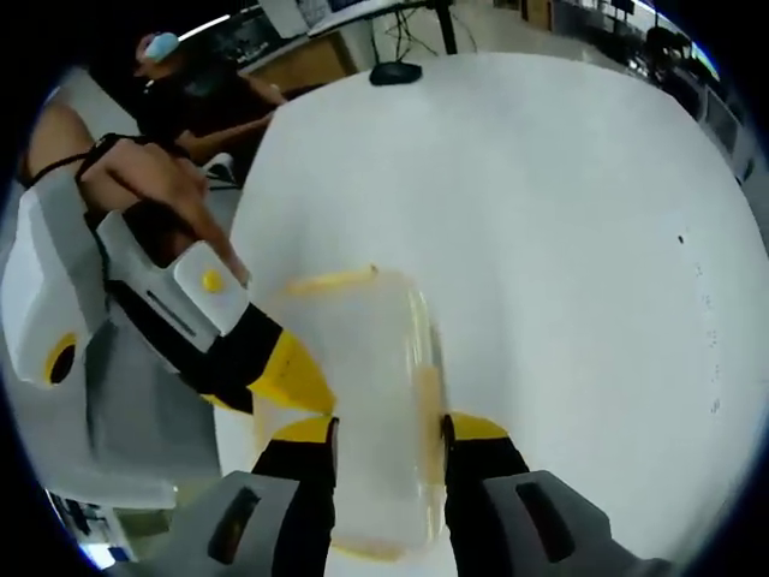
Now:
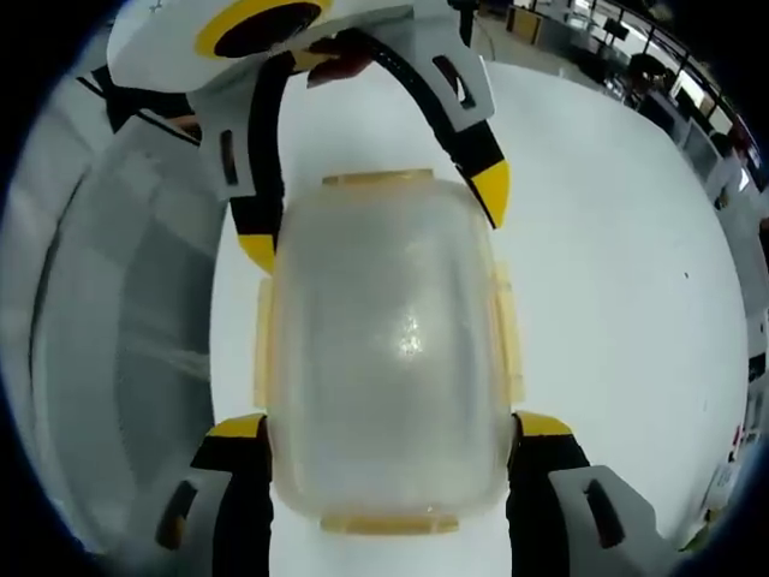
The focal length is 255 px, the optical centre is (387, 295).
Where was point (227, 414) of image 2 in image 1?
hidden
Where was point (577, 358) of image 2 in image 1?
[487, 318]
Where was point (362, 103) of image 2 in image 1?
[332, 121]
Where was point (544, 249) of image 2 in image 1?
[459, 216]
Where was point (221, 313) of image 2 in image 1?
hidden
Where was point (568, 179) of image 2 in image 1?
[508, 149]
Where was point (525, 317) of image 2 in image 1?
[426, 277]
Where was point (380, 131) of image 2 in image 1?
[338, 143]
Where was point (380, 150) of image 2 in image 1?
[334, 159]
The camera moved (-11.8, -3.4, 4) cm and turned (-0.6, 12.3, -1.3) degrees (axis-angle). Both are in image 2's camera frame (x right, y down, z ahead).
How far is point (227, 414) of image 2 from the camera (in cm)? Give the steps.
Match in image 1: hidden, so can't triangulate
Estimated depth: about 16.4 cm
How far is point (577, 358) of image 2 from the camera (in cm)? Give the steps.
Match in image 1: (487, 318)
Lens distortion: too large to triangulate
Estimated depth: about 16.0 cm
